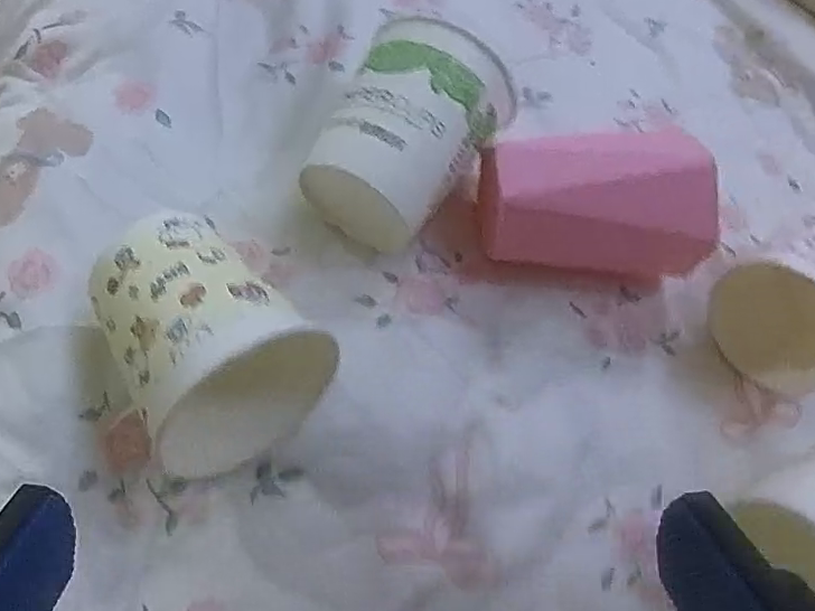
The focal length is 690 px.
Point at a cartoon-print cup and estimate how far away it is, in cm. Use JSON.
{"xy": [219, 364], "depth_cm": 18.9}
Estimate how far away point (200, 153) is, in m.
0.301
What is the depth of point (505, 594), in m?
0.231
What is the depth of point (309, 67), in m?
0.340
